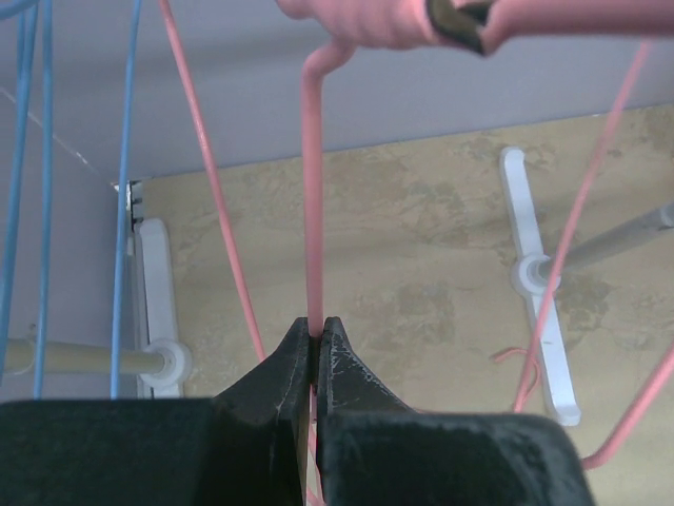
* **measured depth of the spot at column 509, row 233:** 58 centimetres
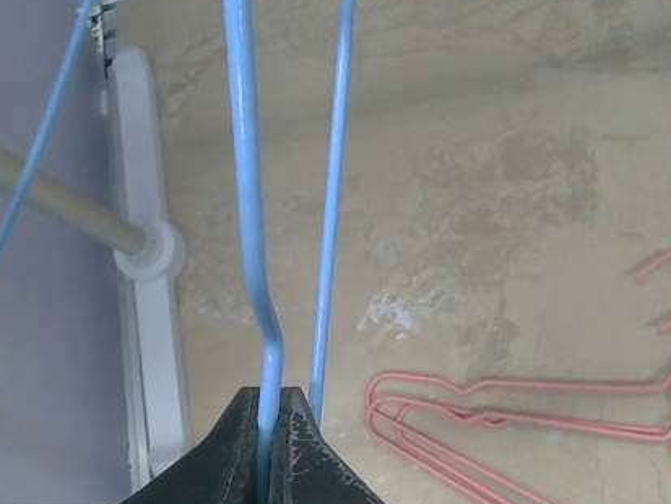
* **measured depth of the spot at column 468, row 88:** 55 centimetres
